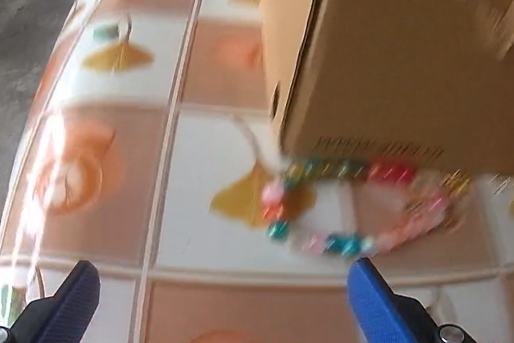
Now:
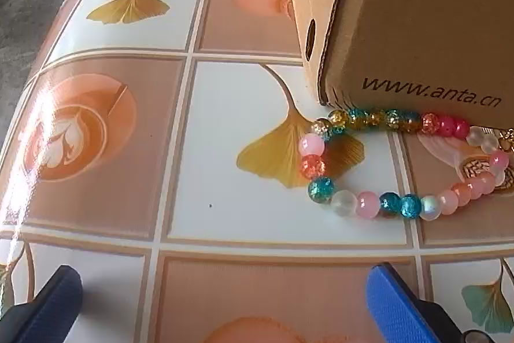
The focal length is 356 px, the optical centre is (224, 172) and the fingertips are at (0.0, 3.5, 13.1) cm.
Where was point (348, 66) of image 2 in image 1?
[303, 131]
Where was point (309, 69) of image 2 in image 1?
[273, 125]
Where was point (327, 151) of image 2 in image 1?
[285, 198]
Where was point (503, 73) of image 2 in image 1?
[444, 130]
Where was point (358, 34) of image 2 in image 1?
[312, 106]
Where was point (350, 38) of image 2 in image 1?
[305, 109]
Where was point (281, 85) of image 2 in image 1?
[250, 137]
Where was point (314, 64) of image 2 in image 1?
[277, 124]
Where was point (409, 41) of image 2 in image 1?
[357, 109]
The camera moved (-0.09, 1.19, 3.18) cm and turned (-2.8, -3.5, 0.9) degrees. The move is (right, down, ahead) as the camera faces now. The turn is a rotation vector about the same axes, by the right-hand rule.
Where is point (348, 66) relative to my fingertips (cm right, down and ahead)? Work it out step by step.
In image 1: (303, 131)
Lens distortion: too large to triangulate
Depth by eye ≈ 12.8 cm
Right of the camera ≈ 4.8 cm
Down from the camera ≈ -4.1 cm
Offset = (right, down, depth) - fingertips = (4.8, -4.1, 12.8) - (0.0, 3.5, 13.1) = (4.8, -7.6, -0.3) cm
Is that point where the fingertips would close? no
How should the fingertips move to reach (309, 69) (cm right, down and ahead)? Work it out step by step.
In image 1: (273, 125)
Lens distortion: too large to triangulate
Depth by eye ≈ 15.5 cm
Right of the camera ≈ 3.9 cm
Down from the camera ≈ -4.7 cm
Offset = (right, down, depth) - fingertips = (3.9, -4.7, 15.5) - (0.0, 3.5, 13.1) = (3.9, -8.2, 2.4) cm
Is that point where the fingertips would close? no
